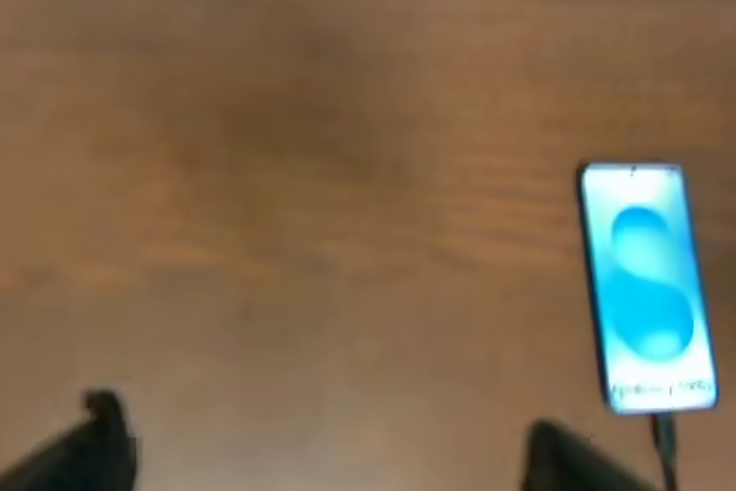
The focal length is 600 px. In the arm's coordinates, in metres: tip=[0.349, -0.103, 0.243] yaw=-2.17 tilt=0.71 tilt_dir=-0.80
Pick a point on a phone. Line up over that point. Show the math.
Phone: at (659, 376)
Spot straight below the gripper: (251, 400)
Gap right in the picture ≈ 0.251 m
Gap up in the picture ≈ 0.016 m
Picture right, in the arm's axes = (cos(yaw), sin(yaw)) = (cos(-2.17), sin(-2.17)) = (-0.564, -0.826)
Picture up, in the arm's axes = (-sin(yaw), cos(yaw)) = (0.826, -0.564)
Move = gap right * picture right + gap up * picture up = 0.251 * (-0.564, -0.826) + 0.016 * (0.826, -0.564) = (-0.128, -0.216) m
Target = tip + move = (0.349, -0.103) + (-0.128, -0.216) = (0.221, -0.319) m
Length of the move = sqrt((-0.128)^2 + (-0.216)^2) = 0.251 m
Already lined up (within 0.02 m)? 0.251 >= 0.02, so no
